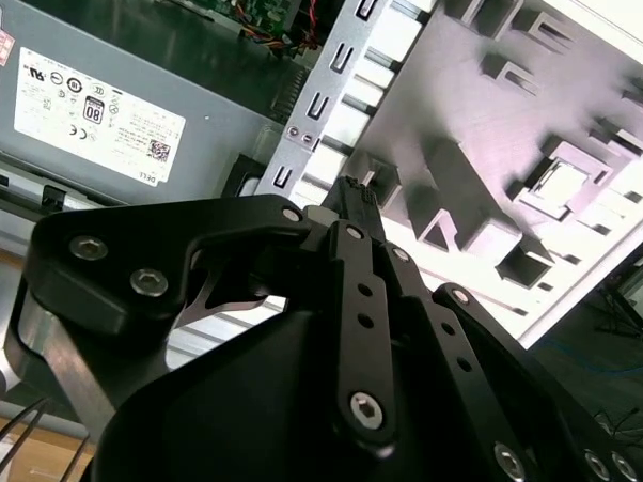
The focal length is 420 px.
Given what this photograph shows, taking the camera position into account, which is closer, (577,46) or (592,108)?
(577,46)

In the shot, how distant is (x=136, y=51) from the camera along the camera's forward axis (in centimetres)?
19.0

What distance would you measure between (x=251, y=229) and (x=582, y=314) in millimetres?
1774

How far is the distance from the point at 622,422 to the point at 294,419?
7.995 ft

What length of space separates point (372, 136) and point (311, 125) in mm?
186

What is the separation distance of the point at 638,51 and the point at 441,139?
156 mm

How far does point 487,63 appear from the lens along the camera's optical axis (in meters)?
0.325

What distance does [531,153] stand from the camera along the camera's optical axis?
0.365m

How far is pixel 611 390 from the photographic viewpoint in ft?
5.923

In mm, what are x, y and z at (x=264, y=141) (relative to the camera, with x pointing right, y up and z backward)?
(-28, 48, -205)

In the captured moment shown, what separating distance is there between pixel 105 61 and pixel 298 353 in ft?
0.576

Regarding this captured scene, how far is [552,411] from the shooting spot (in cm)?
8.7

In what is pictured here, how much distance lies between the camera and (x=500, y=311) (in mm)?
475

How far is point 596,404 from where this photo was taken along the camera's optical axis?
185.7 centimetres

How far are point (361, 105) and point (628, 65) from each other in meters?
0.207

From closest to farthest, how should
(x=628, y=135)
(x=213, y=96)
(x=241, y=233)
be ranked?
1. (x=241, y=233)
2. (x=213, y=96)
3. (x=628, y=135)

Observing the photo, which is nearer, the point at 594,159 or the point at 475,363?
the point at 475,363

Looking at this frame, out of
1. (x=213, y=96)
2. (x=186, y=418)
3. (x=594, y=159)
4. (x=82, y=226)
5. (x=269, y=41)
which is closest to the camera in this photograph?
(x=186, y=418)

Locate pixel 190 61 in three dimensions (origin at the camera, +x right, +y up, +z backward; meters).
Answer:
(-0.068, 0.093, -0.214)

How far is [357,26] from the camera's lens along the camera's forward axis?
164 millimetres

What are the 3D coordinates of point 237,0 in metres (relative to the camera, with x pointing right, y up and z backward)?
(-0.058, 0.168, -0.288)

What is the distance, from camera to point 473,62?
32.6cm

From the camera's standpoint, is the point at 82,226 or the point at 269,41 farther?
the point at 269,41
